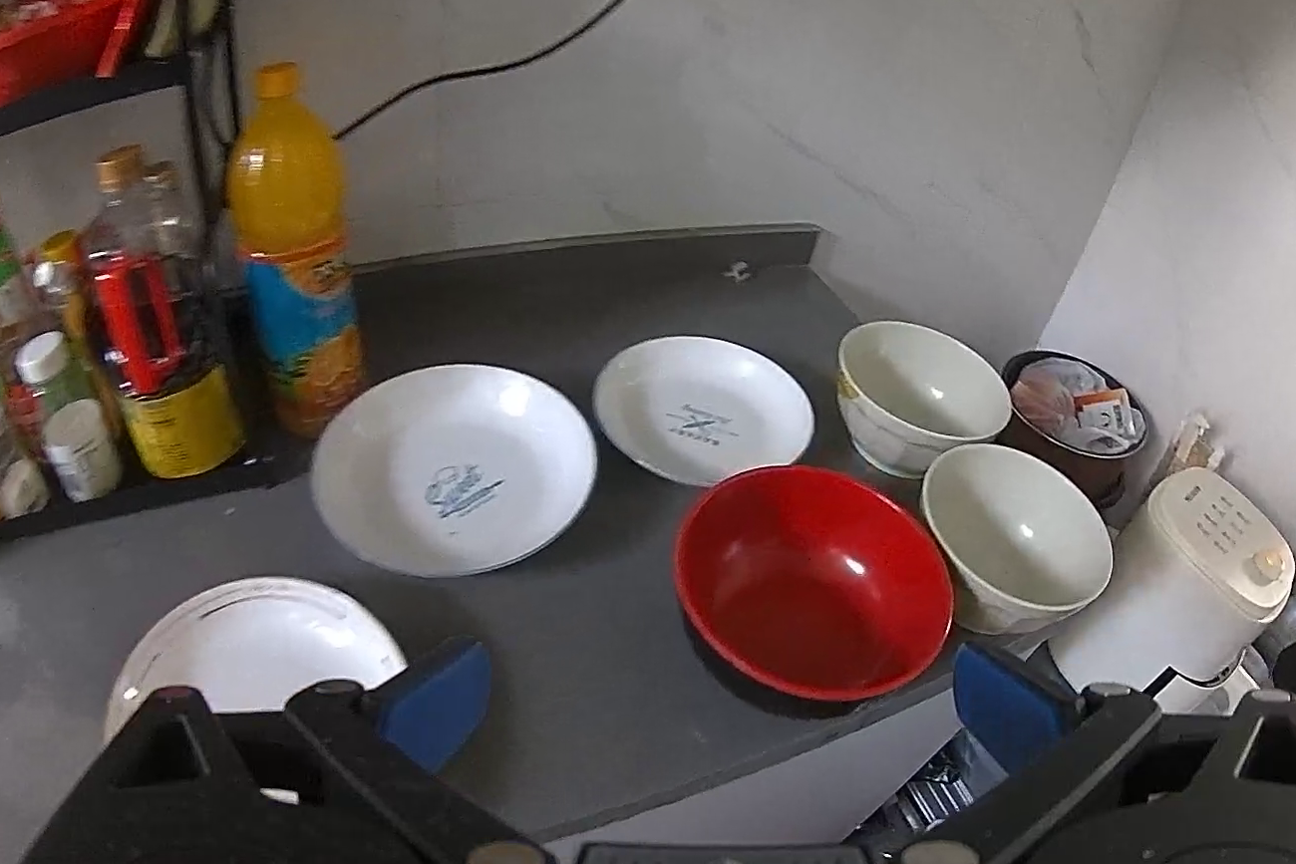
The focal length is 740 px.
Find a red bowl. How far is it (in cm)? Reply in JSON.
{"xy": [811, 578], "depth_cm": 49.9}
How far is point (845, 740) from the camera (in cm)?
49.9
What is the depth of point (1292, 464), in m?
0.832
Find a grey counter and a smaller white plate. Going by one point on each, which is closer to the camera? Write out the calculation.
Grey counter: at (571, 729), depth ≈ 41.7 cm
Smaller white plate: at (703, 409), depth ≈ 63.1 cm
Depths: 41.7 < 63.1
Answer: grey counter
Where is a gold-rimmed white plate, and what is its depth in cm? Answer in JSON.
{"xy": [252, 659], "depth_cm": 38.3}
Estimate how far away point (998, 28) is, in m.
0.727
